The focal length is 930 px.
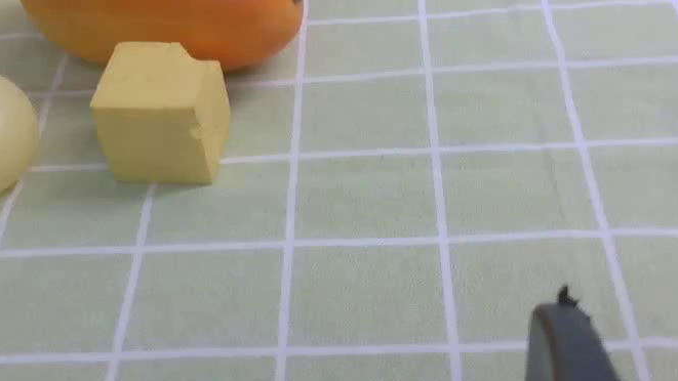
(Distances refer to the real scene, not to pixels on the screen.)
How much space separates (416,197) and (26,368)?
129 millimetres

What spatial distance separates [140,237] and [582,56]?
0.172 m

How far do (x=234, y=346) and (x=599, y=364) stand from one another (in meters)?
0.179

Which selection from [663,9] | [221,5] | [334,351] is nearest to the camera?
[334,351]

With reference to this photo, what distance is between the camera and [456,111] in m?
0.328

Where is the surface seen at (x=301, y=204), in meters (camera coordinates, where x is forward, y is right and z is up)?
(0.302, -0.012, -0.004)

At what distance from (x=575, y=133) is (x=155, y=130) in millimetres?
140

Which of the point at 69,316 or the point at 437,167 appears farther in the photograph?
the point at 437,167

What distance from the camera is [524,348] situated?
25.9 centimetres

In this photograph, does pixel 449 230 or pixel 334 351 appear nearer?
pixel 334 351

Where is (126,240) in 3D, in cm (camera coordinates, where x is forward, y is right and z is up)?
(29.6, -6.8, -1.6)

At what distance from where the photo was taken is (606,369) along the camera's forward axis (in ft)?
0.321

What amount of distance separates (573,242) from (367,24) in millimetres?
132

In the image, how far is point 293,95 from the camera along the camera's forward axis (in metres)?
0.340

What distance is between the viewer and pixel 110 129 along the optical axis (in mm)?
297

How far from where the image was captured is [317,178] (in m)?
0.310

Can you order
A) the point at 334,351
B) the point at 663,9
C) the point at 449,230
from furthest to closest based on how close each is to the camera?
the point at 663,9, the point at 449,230, the point at 334,351

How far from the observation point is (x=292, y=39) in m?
0.340

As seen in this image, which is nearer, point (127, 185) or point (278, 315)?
point (278, 315)

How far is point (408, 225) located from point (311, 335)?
1.96 inches

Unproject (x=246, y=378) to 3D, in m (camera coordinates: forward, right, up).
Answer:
(0.258, -0.026, -0.052)

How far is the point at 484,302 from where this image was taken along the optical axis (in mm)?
270

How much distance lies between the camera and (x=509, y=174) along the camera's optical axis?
0.999ft
